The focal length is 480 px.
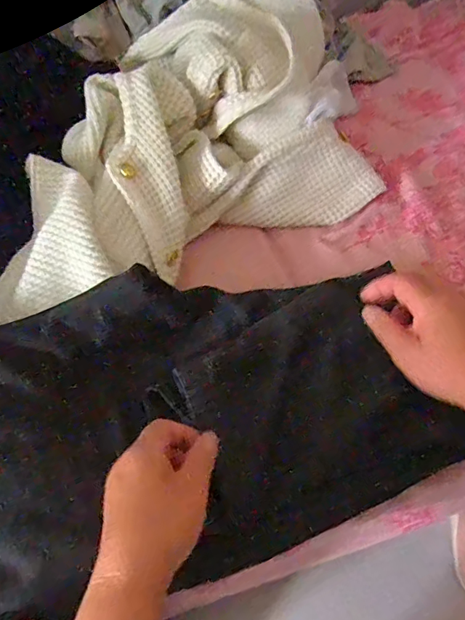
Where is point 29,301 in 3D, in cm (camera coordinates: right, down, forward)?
(-19.4, -0.8, 45.3)

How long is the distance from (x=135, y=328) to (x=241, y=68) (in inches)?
12.25

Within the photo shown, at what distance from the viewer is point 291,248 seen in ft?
1.819

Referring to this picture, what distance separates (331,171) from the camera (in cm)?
56.0

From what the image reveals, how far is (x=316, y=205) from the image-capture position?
56.1 cm

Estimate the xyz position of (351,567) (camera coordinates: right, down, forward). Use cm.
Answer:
(17.0, 36.9, 68.8)

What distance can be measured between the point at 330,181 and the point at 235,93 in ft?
0.474

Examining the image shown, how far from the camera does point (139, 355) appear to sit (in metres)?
0.433

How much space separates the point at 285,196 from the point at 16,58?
38.3cm

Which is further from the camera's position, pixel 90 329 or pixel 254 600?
pixel 254 600

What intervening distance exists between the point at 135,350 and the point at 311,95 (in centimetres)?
35.3

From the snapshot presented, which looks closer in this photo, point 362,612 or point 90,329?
point 90,329

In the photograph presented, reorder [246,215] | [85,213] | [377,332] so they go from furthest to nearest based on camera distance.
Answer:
[246,215], [85,213], [377,332]

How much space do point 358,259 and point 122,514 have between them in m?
0.370

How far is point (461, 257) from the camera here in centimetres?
53.8

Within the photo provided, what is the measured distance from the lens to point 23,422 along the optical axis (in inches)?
15.57

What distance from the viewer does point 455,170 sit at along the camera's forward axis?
1.977 ft

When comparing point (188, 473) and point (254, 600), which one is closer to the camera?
point (188, 473)

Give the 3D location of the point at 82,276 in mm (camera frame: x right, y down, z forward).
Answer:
(-141, -31, 449)

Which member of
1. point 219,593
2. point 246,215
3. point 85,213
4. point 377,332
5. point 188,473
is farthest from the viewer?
point 219,593

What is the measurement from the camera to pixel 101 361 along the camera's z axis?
0.426m

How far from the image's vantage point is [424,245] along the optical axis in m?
0.549

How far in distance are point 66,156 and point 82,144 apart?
2.5cm
